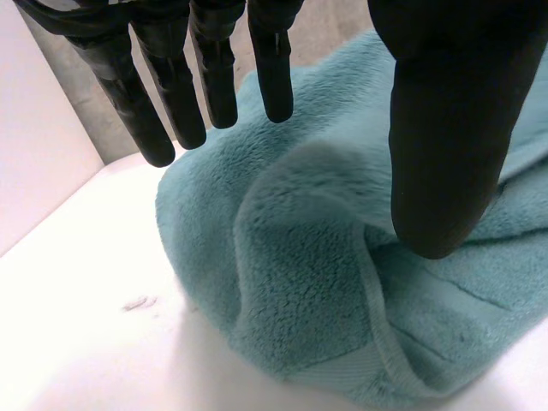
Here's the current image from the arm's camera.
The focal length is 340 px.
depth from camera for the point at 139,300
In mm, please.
239
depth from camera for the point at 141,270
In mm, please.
281
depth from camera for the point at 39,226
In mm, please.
498
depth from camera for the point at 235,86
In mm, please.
710
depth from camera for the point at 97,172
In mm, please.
708
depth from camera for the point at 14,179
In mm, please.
490
